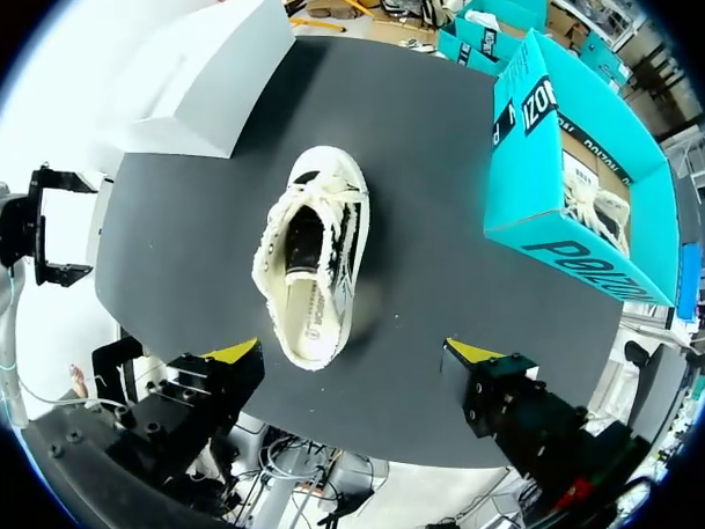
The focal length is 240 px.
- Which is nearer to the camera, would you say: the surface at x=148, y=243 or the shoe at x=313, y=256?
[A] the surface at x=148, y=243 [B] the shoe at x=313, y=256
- B
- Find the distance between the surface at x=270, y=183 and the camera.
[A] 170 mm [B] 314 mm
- B
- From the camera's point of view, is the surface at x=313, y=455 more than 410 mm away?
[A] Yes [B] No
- A
